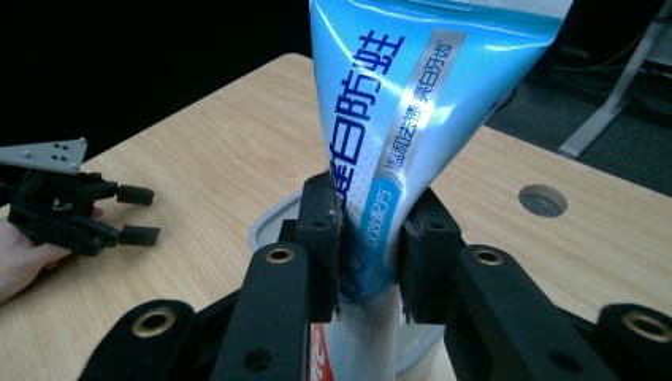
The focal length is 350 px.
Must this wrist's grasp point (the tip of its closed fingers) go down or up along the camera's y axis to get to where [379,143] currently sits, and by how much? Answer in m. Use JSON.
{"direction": "up", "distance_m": 0.017}

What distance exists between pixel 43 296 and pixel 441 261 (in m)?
0.46

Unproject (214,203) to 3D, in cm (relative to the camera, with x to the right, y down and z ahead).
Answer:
(-15.4, 1.7, 43.9)

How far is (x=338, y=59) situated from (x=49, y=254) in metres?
0.41

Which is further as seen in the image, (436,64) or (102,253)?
(102,253)

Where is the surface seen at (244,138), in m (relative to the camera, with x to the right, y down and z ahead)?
(-0.137, -0.078, 0.523)

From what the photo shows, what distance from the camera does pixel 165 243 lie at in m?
0.41

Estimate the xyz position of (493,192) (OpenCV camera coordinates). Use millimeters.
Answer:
(184, 3, 400)

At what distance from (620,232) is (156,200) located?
0.54 meters

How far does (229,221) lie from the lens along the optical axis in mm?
417

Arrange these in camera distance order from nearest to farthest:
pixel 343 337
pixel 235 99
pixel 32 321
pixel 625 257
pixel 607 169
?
pixel 343 337
pixel 625 257
pixel 32 321
pixel 235 99
pixel 607 169

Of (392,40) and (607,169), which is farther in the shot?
(607,169)

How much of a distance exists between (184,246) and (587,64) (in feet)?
6.48

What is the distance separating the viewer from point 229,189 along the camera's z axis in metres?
0.45

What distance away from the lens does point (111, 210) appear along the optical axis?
452mm

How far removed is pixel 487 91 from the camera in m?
0.07

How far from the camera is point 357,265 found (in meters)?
0.09

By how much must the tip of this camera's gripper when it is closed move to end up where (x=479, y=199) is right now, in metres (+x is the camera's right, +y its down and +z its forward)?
(0.157, 0.004, 0.284)

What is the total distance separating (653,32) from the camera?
3.840 ft

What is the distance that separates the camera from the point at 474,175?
42.2cm

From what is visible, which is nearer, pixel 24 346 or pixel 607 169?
pixel 24 346

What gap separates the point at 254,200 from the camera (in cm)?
43.5

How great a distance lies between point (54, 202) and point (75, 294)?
10.5cm

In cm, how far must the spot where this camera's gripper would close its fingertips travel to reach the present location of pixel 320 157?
36.6

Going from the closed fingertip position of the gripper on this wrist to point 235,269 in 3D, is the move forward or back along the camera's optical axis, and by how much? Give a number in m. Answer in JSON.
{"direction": "forward", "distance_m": 0.259}

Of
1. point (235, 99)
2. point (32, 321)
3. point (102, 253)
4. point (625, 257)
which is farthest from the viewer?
point (235, 99)
